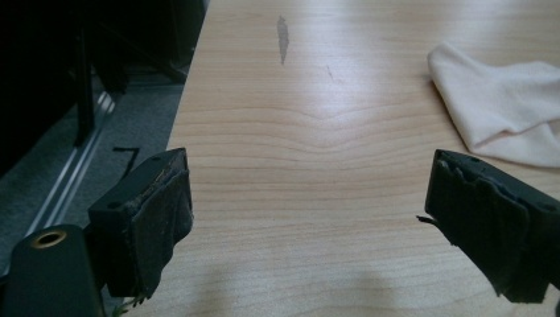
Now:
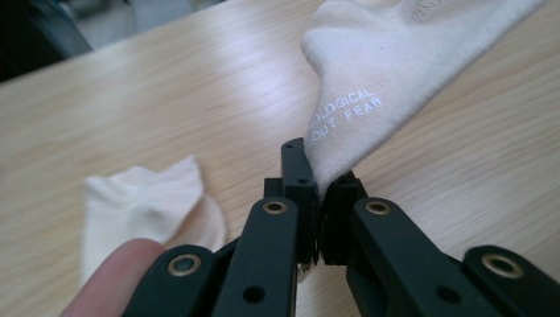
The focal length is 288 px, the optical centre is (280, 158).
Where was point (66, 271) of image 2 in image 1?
[418, 114]
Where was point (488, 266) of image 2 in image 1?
on the gripper
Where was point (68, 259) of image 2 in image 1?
[413, 105]
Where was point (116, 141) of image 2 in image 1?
[408, 33]
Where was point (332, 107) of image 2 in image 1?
out of view
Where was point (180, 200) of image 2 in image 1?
out of view
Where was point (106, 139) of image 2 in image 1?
[392, 28]
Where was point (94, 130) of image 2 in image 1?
[373, 17]
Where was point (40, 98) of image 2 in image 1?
out of view
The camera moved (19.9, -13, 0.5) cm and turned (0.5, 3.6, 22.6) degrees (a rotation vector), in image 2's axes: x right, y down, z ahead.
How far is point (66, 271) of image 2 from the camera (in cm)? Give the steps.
Match in image 1: (418, 114)
Lens distortion: small
Without the rotation = (418, 114) rotated by (-0.5, -3.6, -22.6) degrees = (371, 73)
Shift in x = 371 - 66 = 305 px
Pixels from centre = 371 - 280 = 91 px
Depth = (focal length · move right - pixels from centre · move ahead) / shift = (288 · 19.9 - 91 · 0.5) / 305 = (5731.2 - 45.5) / 305 = 5685.7 / 305 = 18.6 cm
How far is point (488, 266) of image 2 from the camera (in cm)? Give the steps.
Match in image 1: it moves with the camera, so can't triangulate
Depth ≈ 5.5 cm
